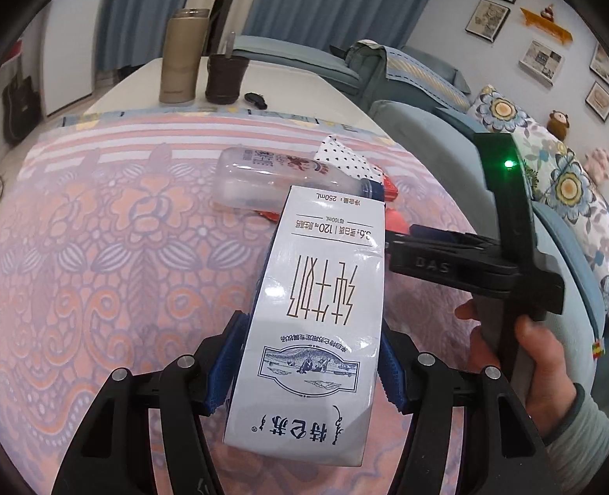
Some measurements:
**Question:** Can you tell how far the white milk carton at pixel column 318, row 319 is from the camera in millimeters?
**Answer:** Around 96 mm.

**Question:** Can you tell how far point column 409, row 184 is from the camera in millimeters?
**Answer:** Around 343 mm.

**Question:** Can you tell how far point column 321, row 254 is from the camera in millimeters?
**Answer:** Around 112 mm.

